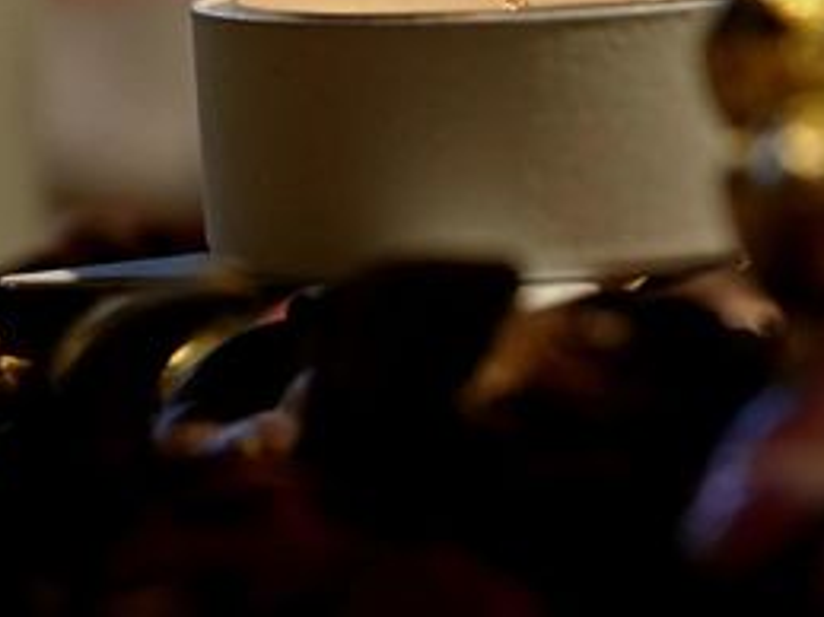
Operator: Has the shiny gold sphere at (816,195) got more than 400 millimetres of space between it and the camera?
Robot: No.
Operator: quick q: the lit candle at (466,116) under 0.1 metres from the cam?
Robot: No.
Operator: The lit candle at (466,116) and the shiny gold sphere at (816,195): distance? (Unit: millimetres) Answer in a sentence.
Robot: The shiny gold sphere at (816,195) lies at a distance from the lit candle at (466,116) of about 56 millimetres.
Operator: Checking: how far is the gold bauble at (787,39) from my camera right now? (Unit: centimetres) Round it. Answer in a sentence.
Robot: The camera sees the gold bauble at (787,39) at a depth of 27 centimetres.
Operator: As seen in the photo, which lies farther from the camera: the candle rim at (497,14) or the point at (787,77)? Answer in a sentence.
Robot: Measured from the camera, the farther of the candle rim at (497,14) and the point at (787,77) is the candle rim at (497,14).
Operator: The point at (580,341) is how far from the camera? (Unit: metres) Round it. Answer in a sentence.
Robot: The distance between the lens and the point at (580,341) is 0.30 metres.
